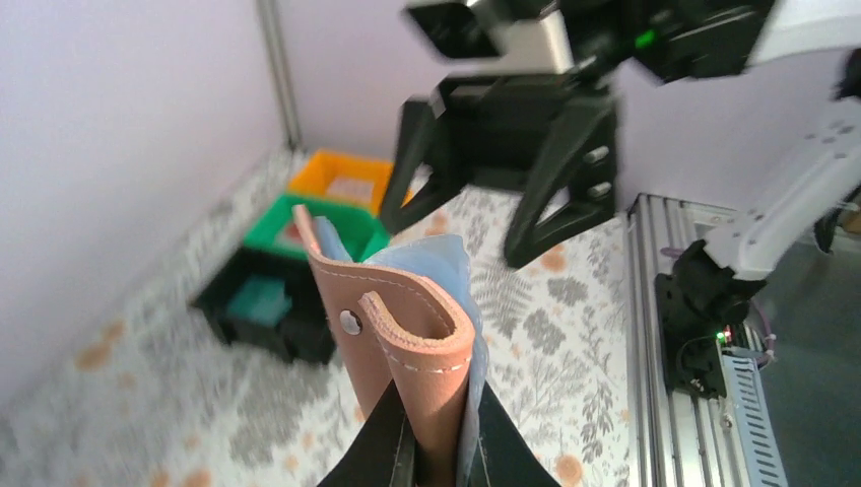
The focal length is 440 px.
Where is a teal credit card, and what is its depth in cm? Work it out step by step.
Position in the image: (261, 304)
Edge pixels: (237, 292), (289, 308)
Apparent size = √((289 - 237)² + (308 - 292)²) = 54 px
Real size ≈ 7.6 cm
Distance = focal length · real size / apparent size = 440 · 7.6 / 54 = 61.9 cm
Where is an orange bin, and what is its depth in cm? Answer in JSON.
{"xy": [342, 178], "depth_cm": 78.1}
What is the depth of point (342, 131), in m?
0.93
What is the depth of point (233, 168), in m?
0.81
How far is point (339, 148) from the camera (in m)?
0.96
